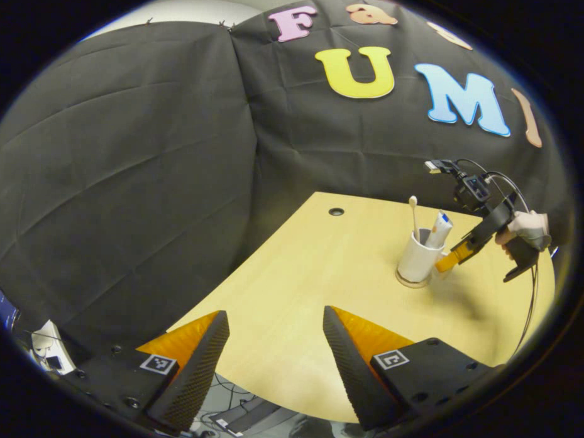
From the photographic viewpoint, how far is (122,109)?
40.5 centimetres

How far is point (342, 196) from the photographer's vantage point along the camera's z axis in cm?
87.6

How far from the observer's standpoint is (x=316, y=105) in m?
0.786

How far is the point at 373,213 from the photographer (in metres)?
0.709

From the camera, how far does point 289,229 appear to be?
0.676m

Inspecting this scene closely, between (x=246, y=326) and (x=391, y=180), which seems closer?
(x=246, y=326)

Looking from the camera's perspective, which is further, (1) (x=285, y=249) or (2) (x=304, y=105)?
(2) (x=304, y=105)

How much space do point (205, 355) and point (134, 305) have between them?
0.811 m

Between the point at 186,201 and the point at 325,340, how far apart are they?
0.757 meters

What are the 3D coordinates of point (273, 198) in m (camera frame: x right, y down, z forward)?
(-0.108, -0.137, 1.154)

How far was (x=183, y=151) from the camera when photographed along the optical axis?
0.694 meters

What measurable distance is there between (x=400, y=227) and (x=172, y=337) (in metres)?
0.684

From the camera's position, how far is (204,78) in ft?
2.170

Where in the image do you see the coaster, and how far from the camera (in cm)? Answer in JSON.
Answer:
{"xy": [412, 284], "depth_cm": 38.9}

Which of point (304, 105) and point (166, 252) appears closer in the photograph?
point (166, 252)

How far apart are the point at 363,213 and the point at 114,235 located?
90.8 cm

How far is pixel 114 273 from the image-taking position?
1.580ft

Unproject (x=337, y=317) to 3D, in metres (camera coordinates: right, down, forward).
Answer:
(0.034, 0.078, 0.123)
